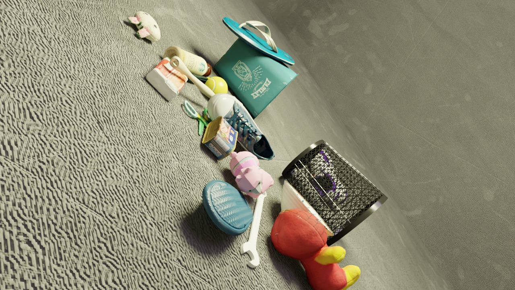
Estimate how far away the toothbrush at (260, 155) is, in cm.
106.6
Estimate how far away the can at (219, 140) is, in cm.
86.0
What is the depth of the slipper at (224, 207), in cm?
69.3
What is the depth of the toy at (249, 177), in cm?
81.0
